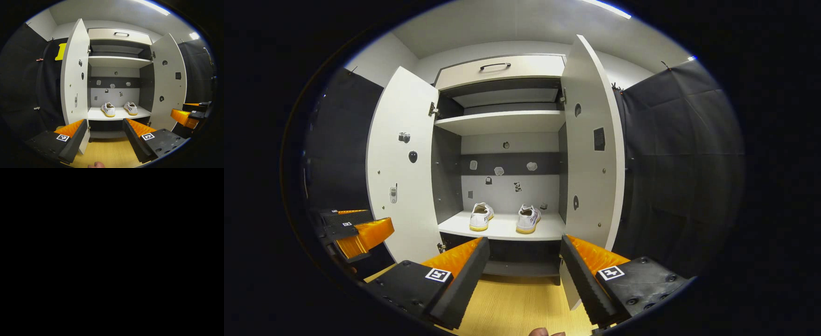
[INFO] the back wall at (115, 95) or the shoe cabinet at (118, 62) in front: the shoe cabinet
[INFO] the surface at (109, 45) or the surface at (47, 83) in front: the surface at (109, 45)
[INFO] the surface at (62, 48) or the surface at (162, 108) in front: the surface at (162, 108)
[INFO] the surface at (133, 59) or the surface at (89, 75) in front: the surface at (133, 59)
